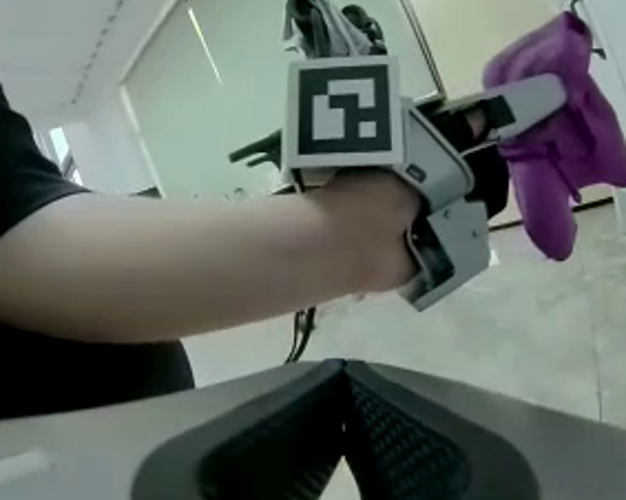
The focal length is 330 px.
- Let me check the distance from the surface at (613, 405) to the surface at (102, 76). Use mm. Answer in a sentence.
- The surface at (613, 405) and the surface at (102, 76) are 5000 mm apart.
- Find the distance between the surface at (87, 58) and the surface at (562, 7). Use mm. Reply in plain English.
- Straight-line distance, the surface at (87, 58) to the surface at (562, 7): 4744 mm.
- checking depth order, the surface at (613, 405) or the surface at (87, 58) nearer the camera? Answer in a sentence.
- Comparing the surface at (613, 405) and the surface at (87, 58), the smaller distance from the camera belongs to the surface at (613, 405).
